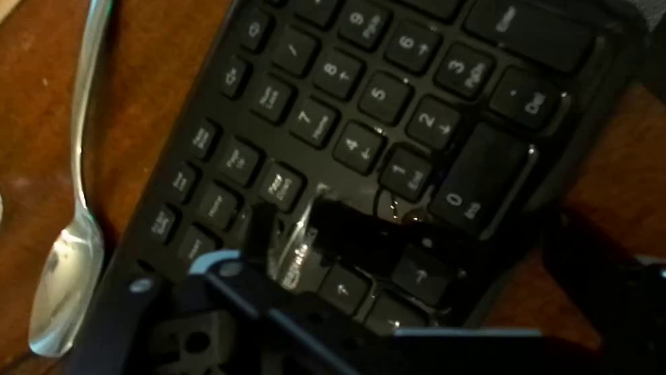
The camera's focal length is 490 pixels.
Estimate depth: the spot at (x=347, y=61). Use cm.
Approximately 17.1 centimeters

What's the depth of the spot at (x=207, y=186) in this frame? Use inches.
Approximately 7.6 inches

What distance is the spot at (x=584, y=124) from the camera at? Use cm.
Approximately 14.6 centimeters

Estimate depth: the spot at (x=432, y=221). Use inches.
Approximately 6.4 inches

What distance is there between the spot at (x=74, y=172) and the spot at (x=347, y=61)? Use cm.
Approximately 14.8 centimeters

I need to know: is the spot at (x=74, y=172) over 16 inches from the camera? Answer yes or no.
No

